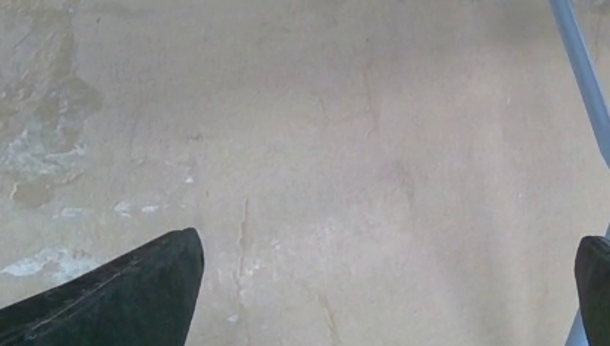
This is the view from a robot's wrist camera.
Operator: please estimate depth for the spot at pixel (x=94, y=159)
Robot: About 288 mm
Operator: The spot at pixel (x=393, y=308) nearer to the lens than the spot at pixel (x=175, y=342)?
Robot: No
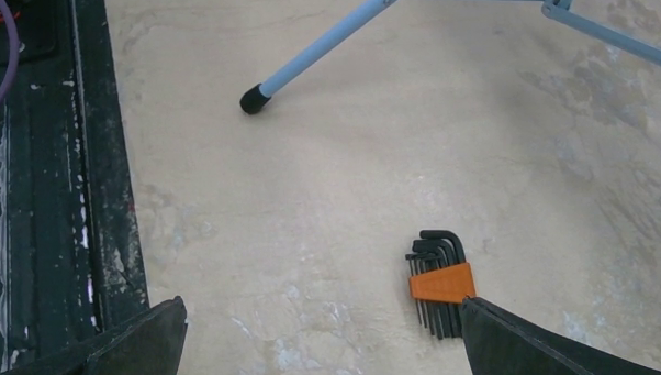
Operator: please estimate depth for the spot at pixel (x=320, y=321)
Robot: About 343 mm
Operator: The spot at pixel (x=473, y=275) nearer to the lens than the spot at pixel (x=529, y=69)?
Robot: Yes
